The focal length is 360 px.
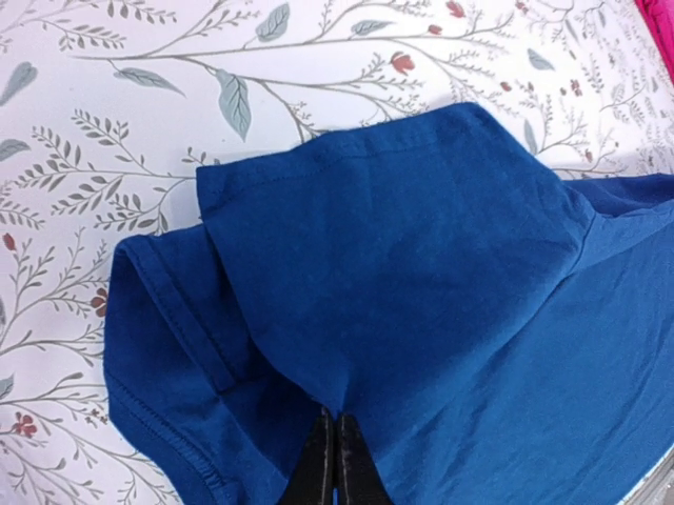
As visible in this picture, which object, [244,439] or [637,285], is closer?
[244,439]

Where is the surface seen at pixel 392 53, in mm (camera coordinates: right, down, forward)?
(34, -113, 186)

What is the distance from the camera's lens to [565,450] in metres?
0.215

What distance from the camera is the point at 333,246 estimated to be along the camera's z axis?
0.169m

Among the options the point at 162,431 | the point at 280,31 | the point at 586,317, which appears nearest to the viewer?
the point at 162,431

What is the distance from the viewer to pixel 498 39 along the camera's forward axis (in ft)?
0.691

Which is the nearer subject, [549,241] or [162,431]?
[162,431]

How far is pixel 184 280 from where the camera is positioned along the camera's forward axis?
14.5cm

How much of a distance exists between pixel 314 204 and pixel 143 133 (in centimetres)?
9.0

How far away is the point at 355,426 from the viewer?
0.276ft

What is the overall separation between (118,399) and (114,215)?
0.274 feet

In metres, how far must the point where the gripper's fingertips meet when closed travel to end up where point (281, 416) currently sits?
0.058

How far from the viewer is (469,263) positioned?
183mm

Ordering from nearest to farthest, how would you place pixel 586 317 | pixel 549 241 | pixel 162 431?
1. pixel 162 431
2. pixel 549 241
3. pixel 586 317

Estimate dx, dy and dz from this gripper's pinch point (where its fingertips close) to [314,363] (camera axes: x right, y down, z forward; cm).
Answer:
(-0.9, 0.0, 6.2)

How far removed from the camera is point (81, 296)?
13.9 centimetres

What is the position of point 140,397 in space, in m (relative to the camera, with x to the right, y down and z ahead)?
(-0.084, 0.065, 0.131)

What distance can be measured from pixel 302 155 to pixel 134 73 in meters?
0.098

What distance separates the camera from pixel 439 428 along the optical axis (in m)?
0.176

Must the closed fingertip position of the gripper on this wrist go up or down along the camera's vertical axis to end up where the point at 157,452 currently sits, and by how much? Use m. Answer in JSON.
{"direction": "down", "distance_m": 0.043}

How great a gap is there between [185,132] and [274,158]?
4.5 centimetres

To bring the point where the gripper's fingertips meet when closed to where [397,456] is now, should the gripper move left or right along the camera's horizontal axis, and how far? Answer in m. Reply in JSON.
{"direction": "right", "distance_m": 0.034}

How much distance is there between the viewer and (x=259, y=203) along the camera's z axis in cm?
15.9

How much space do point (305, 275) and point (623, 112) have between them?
1.135 feet

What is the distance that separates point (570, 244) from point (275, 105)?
0.192 m

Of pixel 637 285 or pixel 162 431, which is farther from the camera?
pixel 637 285

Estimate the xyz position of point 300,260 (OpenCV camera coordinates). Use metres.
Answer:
(-0.015, 0.006, 0.163)
